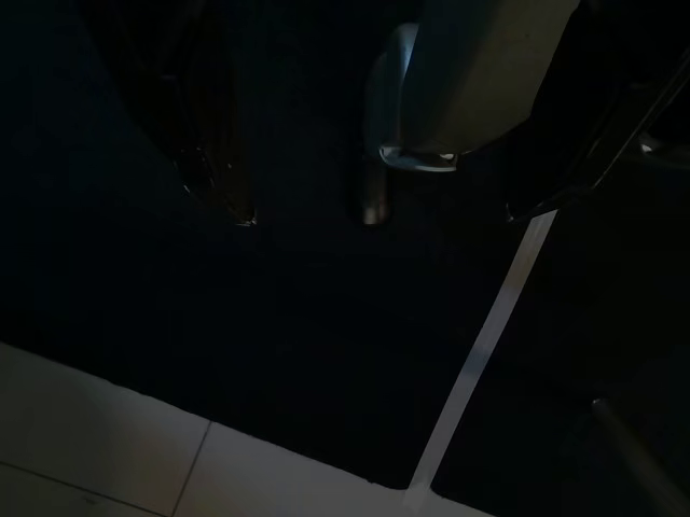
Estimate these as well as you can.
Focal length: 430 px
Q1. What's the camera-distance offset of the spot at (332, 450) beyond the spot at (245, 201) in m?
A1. 0.471 m.

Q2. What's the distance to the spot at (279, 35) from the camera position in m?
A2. 0.520 m.

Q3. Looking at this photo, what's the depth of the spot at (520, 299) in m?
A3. 0.575 m.

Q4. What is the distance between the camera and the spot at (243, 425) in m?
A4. 0.569 m.

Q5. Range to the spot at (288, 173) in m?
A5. 0.539 m.

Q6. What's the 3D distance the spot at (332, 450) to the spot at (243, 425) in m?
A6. 0.125 m.

